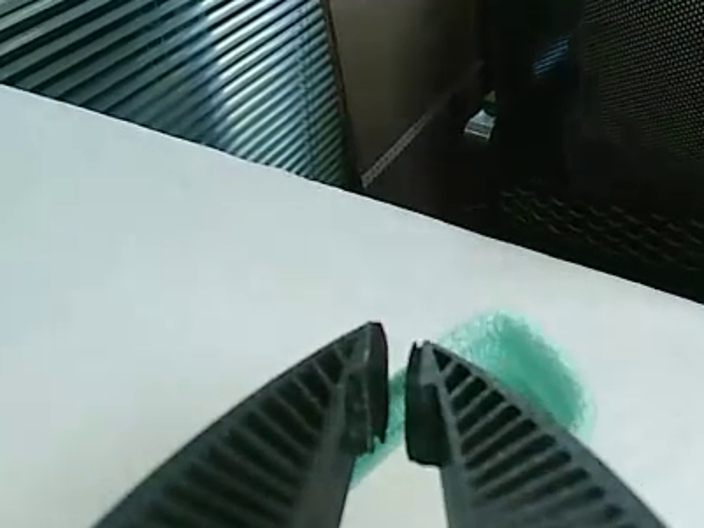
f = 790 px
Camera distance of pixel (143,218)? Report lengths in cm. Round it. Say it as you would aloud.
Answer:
Forty-four centimetres.
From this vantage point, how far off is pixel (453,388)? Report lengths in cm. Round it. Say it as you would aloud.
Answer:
Thirteen centimetres.
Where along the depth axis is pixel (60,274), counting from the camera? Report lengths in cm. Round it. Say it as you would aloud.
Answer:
Forty-two centimetres.
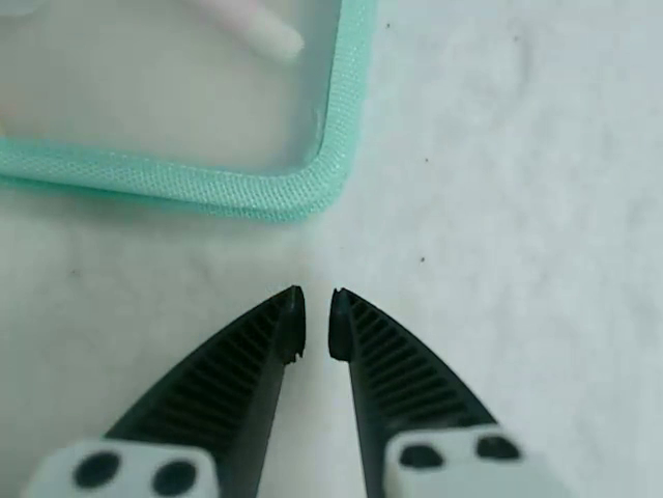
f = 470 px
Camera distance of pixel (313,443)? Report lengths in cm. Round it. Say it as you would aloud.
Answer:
Sixteen centimetres.
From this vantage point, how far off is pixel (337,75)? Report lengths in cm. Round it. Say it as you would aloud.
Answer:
Seventeen centimetres.
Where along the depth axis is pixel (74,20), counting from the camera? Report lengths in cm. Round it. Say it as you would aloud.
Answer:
Seventeen centimetres.
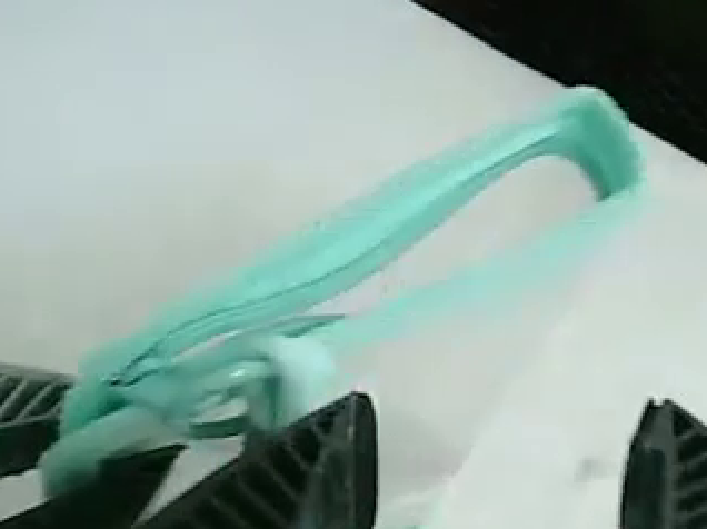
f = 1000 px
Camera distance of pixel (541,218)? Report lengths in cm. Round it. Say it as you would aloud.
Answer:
Forty-four centimetres.
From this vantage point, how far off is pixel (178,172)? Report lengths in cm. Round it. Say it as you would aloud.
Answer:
Forty-three centimetres.
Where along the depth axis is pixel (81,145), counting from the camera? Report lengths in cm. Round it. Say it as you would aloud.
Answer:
Forty-three centimetres.
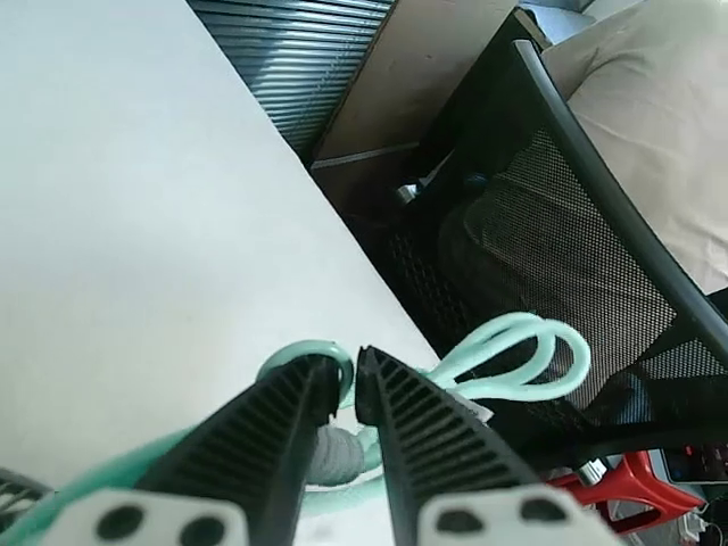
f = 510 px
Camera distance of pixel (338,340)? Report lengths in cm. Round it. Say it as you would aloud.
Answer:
Forty-three centimetres.
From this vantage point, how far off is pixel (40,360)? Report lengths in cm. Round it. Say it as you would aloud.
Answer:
Thirty centimetres.
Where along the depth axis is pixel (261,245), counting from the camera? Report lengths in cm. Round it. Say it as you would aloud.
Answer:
Forty-three centimetres.
